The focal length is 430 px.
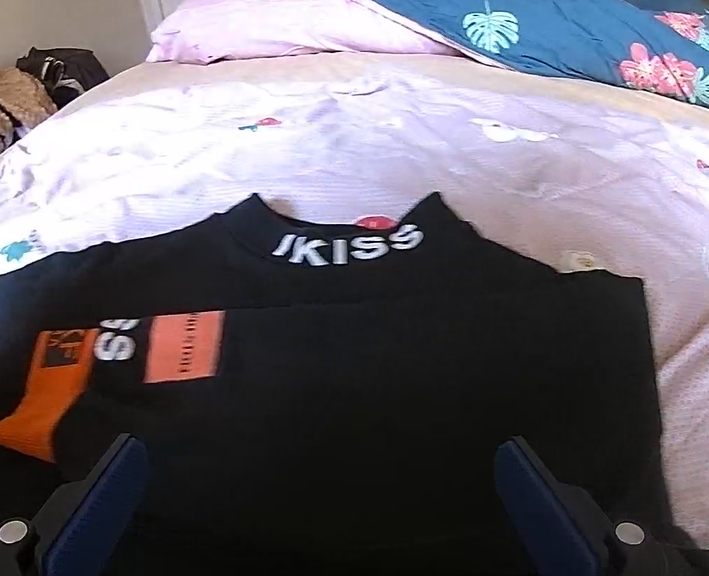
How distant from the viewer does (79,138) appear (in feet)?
1.644

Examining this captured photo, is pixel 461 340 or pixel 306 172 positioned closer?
pixel 461 340

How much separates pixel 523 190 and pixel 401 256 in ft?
0.497

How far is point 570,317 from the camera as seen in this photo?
0.212 m

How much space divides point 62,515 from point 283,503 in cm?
10.1

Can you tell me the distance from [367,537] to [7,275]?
0.334 metres

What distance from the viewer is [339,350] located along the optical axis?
210mm

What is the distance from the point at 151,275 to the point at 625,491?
293 millimetres

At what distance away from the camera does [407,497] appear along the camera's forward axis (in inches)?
5.90

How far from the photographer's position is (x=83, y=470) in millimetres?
158

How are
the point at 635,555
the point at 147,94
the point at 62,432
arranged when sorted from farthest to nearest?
the point at 147,94, the point at 62,432, the point at 635,555

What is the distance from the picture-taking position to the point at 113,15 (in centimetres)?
223.3

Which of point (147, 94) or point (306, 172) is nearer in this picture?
point (306, 172)

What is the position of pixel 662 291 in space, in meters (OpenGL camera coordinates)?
(0.209, 0.002, -0.237)

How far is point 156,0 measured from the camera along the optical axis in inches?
99.47

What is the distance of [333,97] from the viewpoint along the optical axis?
21.02 inches

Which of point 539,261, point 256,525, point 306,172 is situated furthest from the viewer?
point 306,172

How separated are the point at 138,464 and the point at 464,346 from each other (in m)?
0.156

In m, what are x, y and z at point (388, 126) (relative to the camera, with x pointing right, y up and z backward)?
(0.038, 0.175, -0.445)

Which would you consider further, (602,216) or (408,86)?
(408,86)

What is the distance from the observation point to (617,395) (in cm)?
17.2

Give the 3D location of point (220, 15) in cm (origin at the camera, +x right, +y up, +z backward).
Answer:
(-32.6, 71.0, -91.1)
